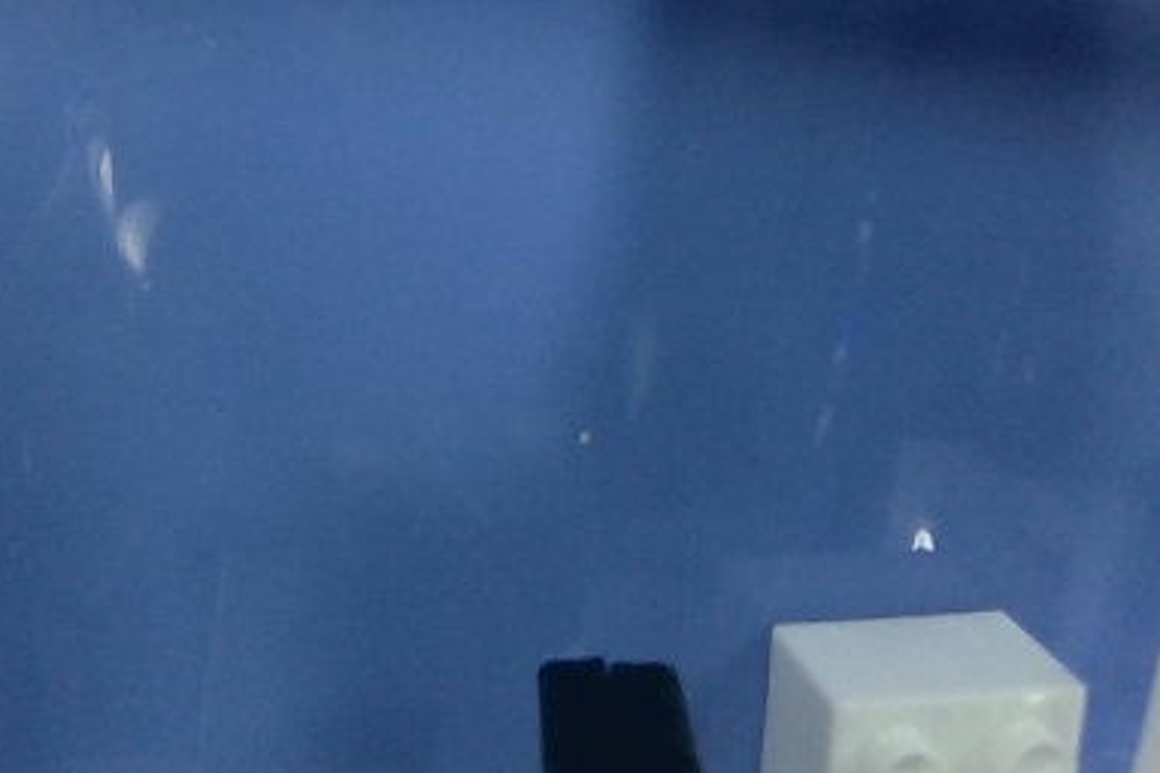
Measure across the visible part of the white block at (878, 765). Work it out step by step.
Actual size ≈ 3.6 cm
Opposite edges: (764, 765), (1076, 765)
Apparent size = 1076 − 764 = 312 px
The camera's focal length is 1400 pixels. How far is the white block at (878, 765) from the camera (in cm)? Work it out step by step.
Distance from the camera = focal length × actual size / apparent size = 1400 × 3.6 / 312 = 16.2 cm
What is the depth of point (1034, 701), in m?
0.163
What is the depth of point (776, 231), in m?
0.165
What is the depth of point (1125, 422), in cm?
18.0
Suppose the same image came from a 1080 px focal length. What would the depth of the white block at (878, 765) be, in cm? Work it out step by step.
Distance from the camera = focal length × actual size / apparent size = 1080 × 3.6 / 312 = 12.5 cm
